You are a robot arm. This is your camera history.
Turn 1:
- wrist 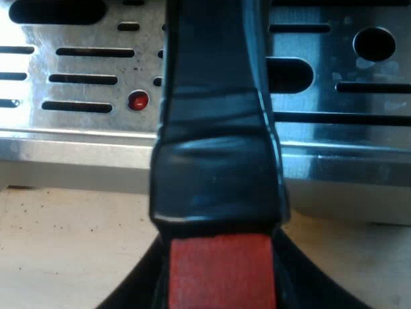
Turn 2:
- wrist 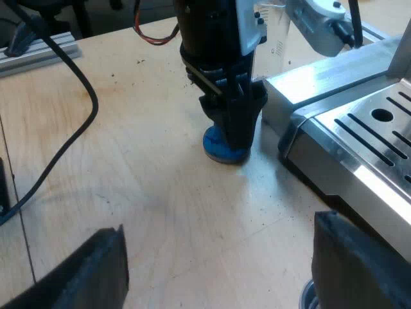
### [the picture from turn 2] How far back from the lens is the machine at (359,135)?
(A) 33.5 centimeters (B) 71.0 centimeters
A

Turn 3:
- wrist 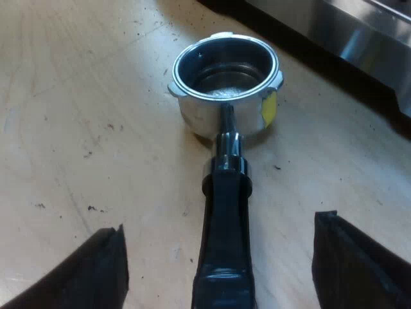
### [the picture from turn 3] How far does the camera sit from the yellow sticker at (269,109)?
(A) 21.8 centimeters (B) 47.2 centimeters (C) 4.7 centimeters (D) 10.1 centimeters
A

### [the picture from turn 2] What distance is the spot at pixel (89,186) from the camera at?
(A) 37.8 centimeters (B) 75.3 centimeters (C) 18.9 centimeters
A

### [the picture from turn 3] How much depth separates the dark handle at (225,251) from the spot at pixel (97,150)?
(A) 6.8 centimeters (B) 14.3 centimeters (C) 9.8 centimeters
A

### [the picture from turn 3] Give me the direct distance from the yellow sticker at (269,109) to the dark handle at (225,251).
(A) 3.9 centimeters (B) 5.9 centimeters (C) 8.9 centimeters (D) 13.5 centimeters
C

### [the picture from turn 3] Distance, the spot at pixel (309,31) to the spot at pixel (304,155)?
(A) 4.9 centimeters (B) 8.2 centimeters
B

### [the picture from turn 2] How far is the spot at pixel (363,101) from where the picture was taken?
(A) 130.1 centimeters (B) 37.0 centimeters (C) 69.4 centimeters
B

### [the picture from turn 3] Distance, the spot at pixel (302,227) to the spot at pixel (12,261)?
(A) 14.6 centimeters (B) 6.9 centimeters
A

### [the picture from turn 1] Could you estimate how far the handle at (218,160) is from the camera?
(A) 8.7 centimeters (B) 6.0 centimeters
A

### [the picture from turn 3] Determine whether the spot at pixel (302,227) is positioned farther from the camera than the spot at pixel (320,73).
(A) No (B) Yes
A

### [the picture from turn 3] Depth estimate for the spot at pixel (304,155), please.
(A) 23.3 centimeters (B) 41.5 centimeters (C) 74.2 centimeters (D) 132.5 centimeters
A

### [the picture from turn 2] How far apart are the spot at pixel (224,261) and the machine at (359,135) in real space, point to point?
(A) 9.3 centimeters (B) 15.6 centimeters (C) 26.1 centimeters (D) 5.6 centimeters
B

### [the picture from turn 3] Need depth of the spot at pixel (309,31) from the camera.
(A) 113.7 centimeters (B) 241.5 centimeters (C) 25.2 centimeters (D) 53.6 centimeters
C

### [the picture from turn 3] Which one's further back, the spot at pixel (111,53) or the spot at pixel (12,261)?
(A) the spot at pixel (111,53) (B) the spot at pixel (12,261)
A

